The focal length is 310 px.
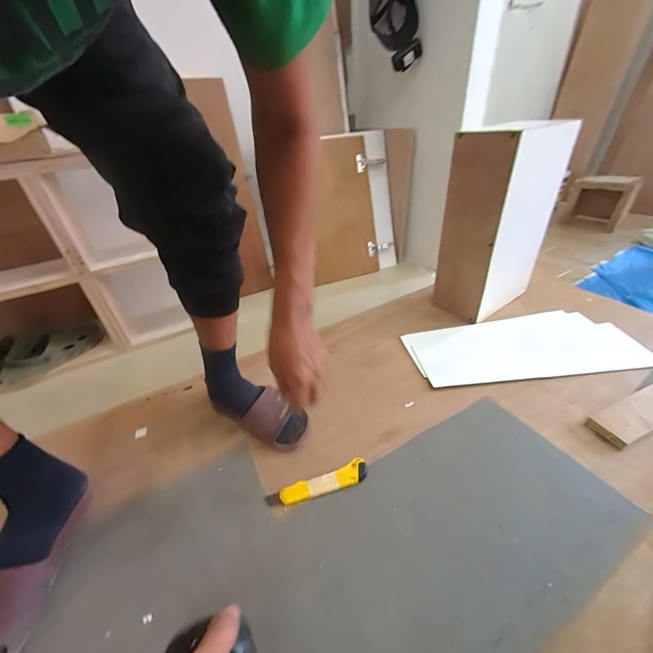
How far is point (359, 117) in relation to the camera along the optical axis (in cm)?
135.1

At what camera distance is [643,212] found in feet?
4.55

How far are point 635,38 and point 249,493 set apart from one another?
247.4cm

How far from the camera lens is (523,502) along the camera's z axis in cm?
45.8

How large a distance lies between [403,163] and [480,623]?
1.36m

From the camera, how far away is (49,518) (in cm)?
43.1

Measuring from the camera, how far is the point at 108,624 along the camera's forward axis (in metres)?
0.38

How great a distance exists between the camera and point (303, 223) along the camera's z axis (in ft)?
1.16

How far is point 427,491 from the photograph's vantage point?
1.626 ft

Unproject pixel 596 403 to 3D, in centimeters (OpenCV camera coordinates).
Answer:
(51.1, 14.6, 57.8)

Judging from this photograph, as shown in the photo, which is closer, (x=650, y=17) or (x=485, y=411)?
(x=485, y=411)

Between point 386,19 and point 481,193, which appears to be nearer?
point 481,193

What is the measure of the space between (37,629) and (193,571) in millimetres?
175

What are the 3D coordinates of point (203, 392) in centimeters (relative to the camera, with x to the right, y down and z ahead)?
(-28.0, 15.0, 69.4)

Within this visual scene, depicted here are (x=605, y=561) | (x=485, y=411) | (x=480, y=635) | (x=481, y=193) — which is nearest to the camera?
(x=480, y=635)

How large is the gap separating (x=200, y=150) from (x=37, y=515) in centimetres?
53.6

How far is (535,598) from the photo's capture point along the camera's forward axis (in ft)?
1.21

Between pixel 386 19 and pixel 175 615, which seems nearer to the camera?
pixel 175 615

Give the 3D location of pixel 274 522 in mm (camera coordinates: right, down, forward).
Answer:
(-79, 299, 466)

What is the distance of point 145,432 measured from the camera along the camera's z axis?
626mm

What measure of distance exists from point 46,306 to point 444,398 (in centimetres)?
147.0

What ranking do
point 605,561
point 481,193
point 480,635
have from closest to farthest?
point 480,635 < point 605,561 < point 481,193

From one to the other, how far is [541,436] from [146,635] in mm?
641
